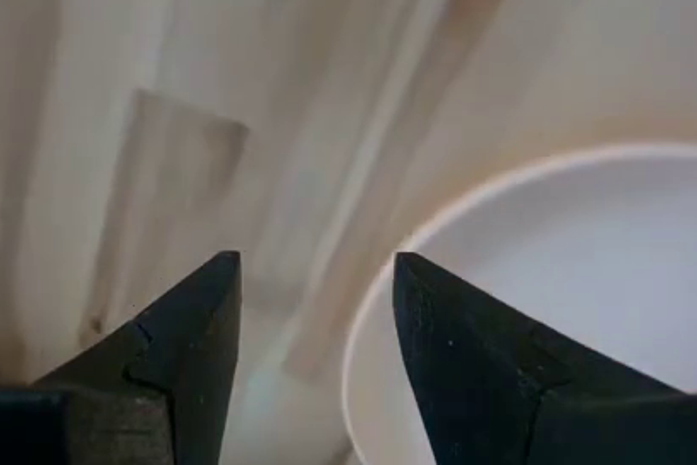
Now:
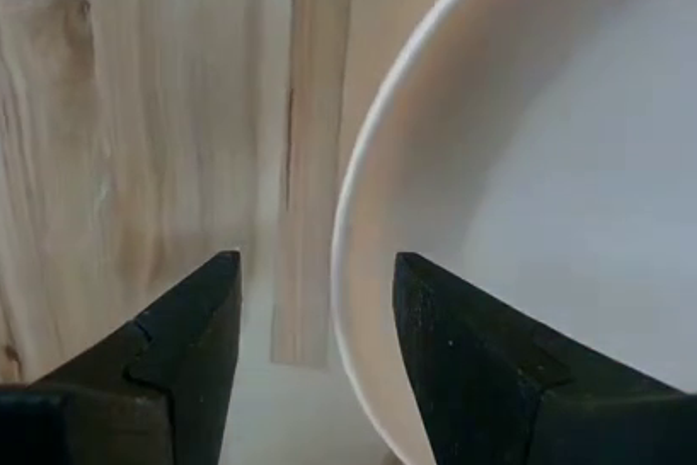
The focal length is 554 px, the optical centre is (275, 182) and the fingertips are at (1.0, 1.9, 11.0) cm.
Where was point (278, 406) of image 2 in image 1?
[288, 413]
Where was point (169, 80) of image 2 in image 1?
[283, 186]
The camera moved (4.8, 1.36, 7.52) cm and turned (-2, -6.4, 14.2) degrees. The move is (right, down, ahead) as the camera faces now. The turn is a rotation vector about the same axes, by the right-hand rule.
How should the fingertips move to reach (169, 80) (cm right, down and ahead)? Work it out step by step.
Match in image 1: (283, 186)
Lens distortion: small
With the camera's turn undone = (283, 186) rotated by (2, 6.4, -14.2) degrees = (343, 157)
Disparity in x = 343 - 169 = 174 px
Pixels from centre = 343 - 275 = 68 px
Depth = (focal length × move right - pixels from centre × move ahead) / disparity = (554 × 4.8 - 68 × 7.52) / 174 = (2659.2 - 511.36) / 174 = 2147.84 / 174 = 12.3 cm
Right of the camera = (x - centre x) × depth / focal length = (169 - 275) × 12.3 / 554 = -2.4 cm
Down from the camera = (y - centre y) × depth / focal length = (80 - 182) × 12.3 / 554 = -2.3 cm
From the fingertips = (right, down, depth) - fingertips = (-2.4, -2.3, 12.3) - (1.0, 1.9, 11.0) = (-3.4, -4.2, 1.3) cm
Between the fingers? no
